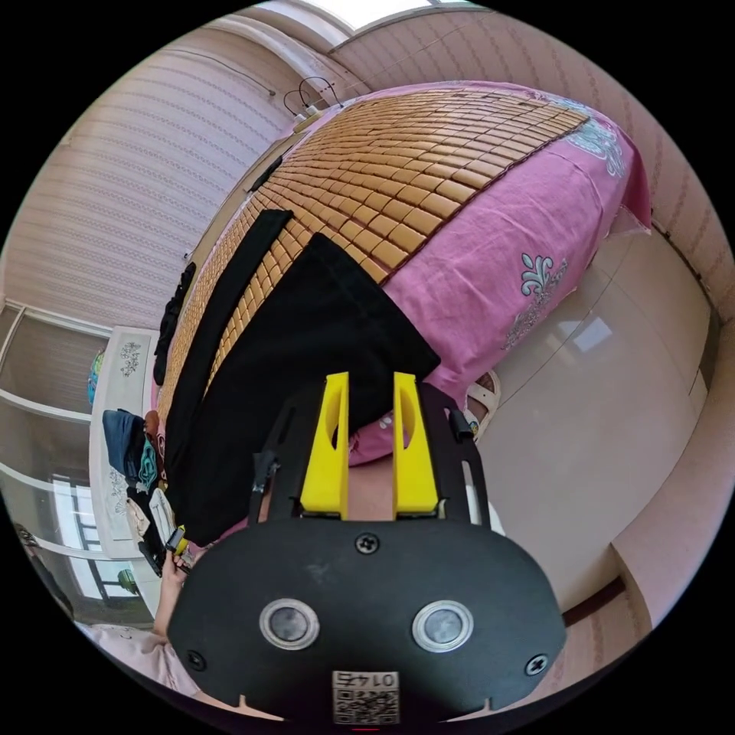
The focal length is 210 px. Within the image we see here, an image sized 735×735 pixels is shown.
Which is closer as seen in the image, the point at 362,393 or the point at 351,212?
the point at 362,393

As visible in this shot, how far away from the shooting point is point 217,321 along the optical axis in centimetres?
41.1

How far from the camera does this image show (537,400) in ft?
1.659

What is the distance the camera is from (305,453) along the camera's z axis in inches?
2.86

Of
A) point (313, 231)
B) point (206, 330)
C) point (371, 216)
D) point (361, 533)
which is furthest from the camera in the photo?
point (206, 330)

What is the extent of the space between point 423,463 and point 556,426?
0.658m

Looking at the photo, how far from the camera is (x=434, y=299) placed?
0.556 feet

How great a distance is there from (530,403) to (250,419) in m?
0.679

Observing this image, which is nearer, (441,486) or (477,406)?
(441,486)

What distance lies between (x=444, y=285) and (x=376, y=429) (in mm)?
146

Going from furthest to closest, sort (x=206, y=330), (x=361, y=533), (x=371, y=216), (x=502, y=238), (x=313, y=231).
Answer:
(x=206, y=330), (x=313, y=231), (x=371, y=216), (x=502, y=238), (x=361, y=533)

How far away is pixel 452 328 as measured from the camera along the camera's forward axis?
0.172m

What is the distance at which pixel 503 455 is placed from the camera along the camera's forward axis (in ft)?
1.743

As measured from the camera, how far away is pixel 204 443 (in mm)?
374

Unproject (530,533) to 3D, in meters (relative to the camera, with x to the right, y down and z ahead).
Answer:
(0.482, 0.473, 0.427)

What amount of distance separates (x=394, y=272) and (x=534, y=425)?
1.956 feet

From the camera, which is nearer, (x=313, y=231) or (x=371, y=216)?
(x=371, y=216)

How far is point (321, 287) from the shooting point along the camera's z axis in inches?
9.07

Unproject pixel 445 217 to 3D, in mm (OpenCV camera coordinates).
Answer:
(73, -151, 165)

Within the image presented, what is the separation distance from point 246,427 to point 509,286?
0.362 meters

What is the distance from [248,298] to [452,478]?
0.426 metres

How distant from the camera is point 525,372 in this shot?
0.536 meters

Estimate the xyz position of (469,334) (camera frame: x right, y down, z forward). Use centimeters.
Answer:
(8.7, -3.6, 17.3)
